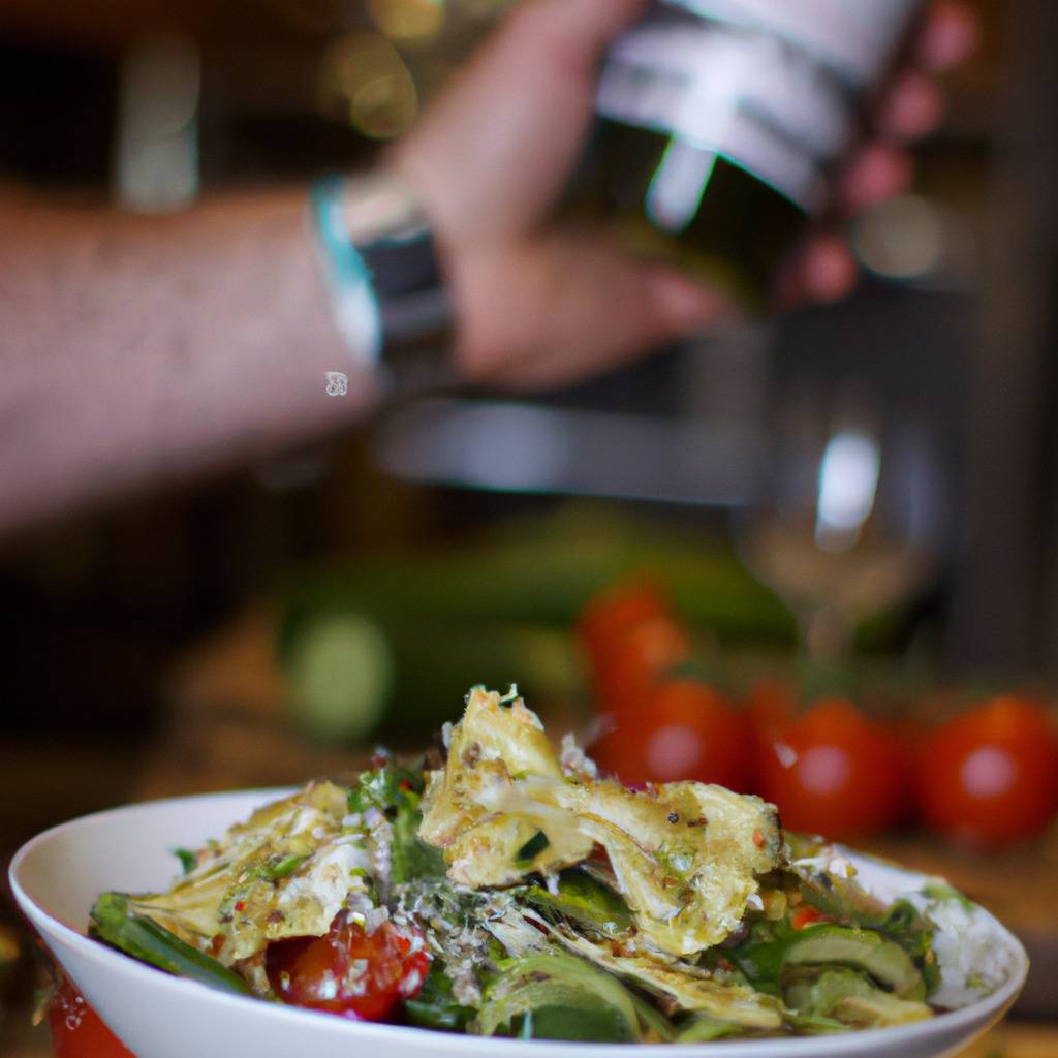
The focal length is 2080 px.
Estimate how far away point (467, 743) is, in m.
0.442
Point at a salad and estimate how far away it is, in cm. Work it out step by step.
Position in the image: (535, 904)
Opposite edges: (103, 897), (929, 929)
Size in pixels = √((929 - 103)² + (929 - 897)²) = 827 px
Actual size ≈ 17.3 cm
Distance = focal length × actual size / size in pixels = 2080 × 17.3 / 827 = 43.5 cm
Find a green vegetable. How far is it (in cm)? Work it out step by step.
Position in the image: (158, 944)
Opposite edges: (92, 908), (248, 994)
Size in pixels = √((248 - 92)² + (994 - 908)²) = 178 px
Actual size ≈ 3.6 cm
Distance = focal length × actual size / size in pixels = 2080 × 3.6 / 178 = 42.1 cm
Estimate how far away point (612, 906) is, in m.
0.438
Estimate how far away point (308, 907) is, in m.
0.431
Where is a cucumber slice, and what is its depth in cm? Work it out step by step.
Position in the image: (858, 957)
Opposite edges: (792, 940), (922, 976)
Size in pixels = √((922 - 792)² + (976 - 940)²) = 135 px
Actual size ≈ 2.9 cm
Distance = focal length × actual size / size in pixels = 2080 × 2.9 / 135 = 44.7 cm
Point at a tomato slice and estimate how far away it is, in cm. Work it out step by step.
Position in the image: (349, 968)
Opposite edges: (267, 972), (428, 964)
Size in pixels = √((428 - 267)² + (972 - 964)²) = 161 px
Actual size ≈ 3.3 cm
Distance = focal length × actual size / size in pixels = 2080 × 3.3 / 161 = 42.6 cm
